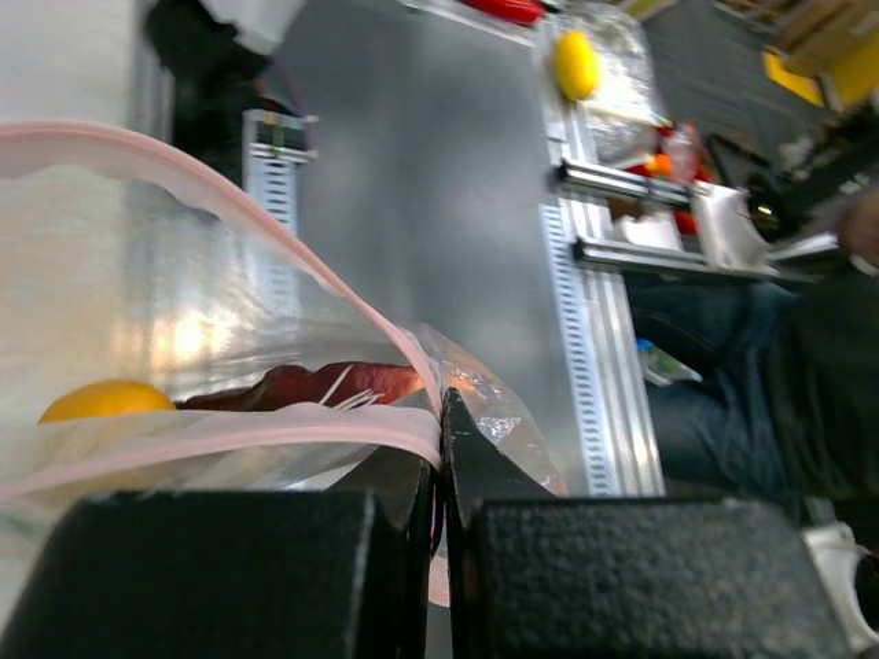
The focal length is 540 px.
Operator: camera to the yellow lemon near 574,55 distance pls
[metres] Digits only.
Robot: 0.816
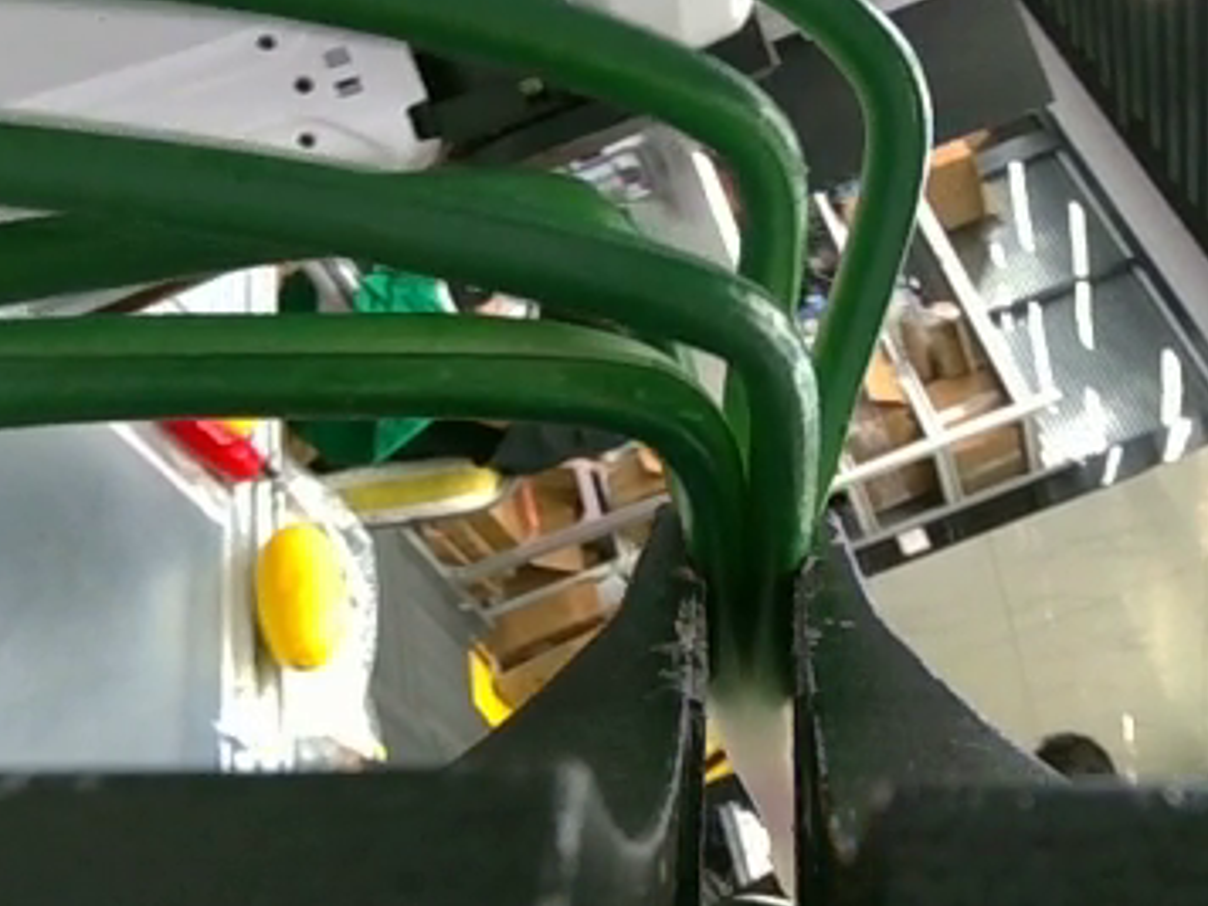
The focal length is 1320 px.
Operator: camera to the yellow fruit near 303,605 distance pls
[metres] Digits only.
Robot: 0.939
